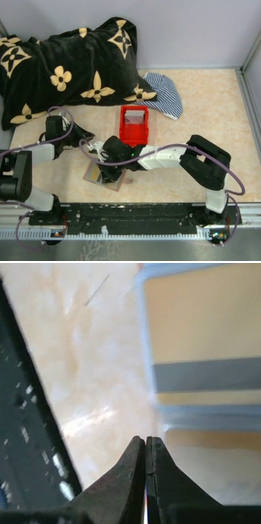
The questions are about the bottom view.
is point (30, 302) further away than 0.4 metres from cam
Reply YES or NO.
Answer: NO.
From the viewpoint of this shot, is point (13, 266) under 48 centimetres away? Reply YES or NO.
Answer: YES.
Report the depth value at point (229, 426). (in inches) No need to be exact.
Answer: 6 inches.
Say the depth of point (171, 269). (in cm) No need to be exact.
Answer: 14 centimetres.
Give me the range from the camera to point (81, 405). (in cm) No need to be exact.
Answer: 20 centimetres.
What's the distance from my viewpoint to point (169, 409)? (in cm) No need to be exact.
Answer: 16 centimetres.
